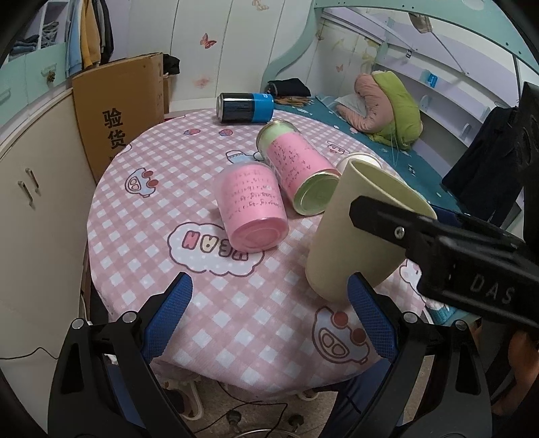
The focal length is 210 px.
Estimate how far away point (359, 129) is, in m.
1.35
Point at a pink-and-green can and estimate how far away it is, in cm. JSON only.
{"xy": [296, 168], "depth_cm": 21.9}
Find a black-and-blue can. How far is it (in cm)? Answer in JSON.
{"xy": [246, 108], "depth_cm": 37.1}
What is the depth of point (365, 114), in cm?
132.3
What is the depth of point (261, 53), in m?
1.28
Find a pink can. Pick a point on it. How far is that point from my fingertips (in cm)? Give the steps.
Where the fingertips would meet: pixel (269, 270), depth ≈ 13.1 cm
Pink can: pixel (253, 206), depth ≈ 17.1 cm
Ahead = object depth - fingertip depth = 17.1 - 13.1 = 4.0 cm
Right of the fingertips ≈ -1.4 cm
Down from the fingertips ≈ -4.4 cm
Straight-line distance = sqrt(ahead^2 + right^2 + down^2) = sqrt(4.0^2 + (-1.4)^2 + (-4.4)^2) = 6.1 cm
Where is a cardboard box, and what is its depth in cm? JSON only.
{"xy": [118, 111], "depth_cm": 68.0}
